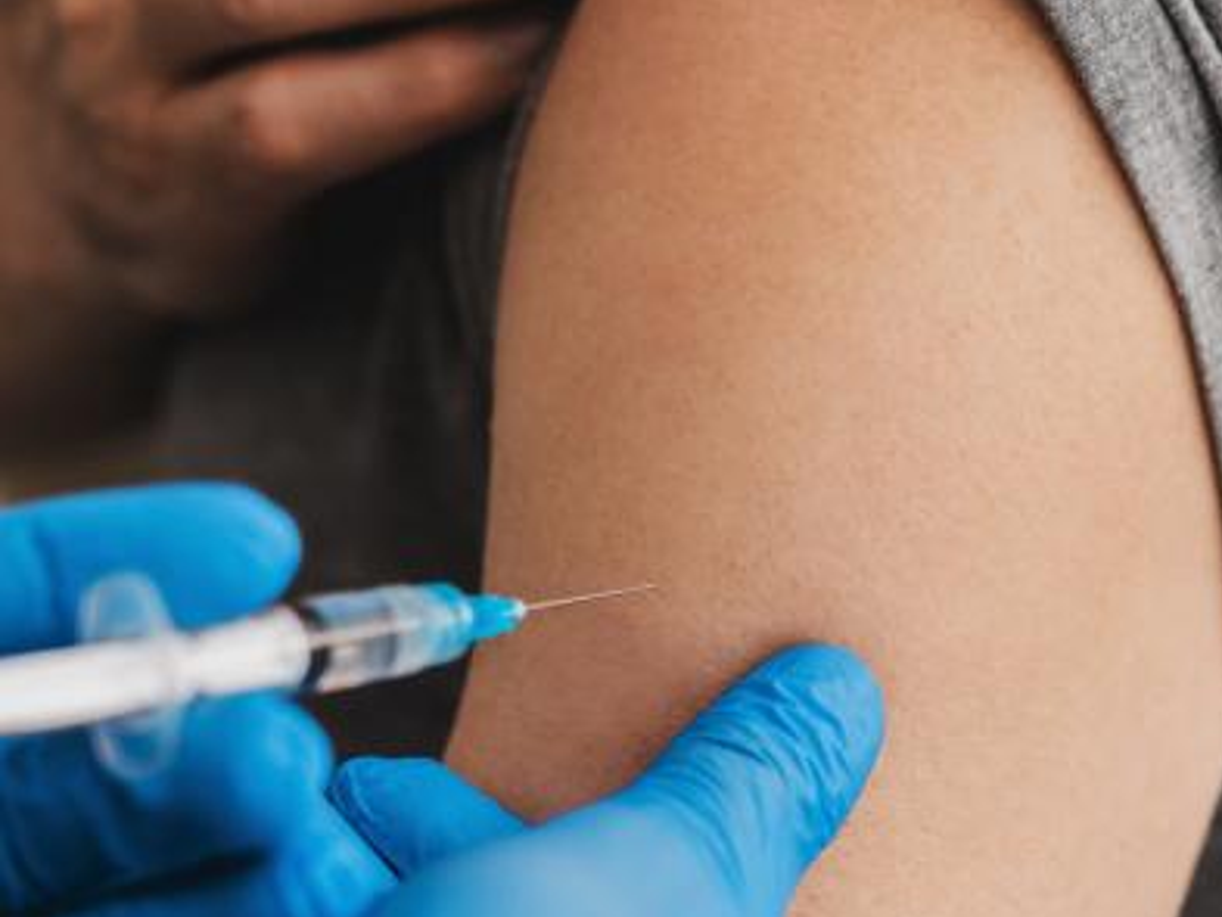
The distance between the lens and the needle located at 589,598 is 0.505 m.
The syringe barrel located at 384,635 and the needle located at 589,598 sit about 0.038 m from each other.
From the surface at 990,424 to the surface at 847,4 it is 0.071 m.
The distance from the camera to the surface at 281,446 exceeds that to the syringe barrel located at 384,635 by 0.158 m.
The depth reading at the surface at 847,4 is 0.508 m.
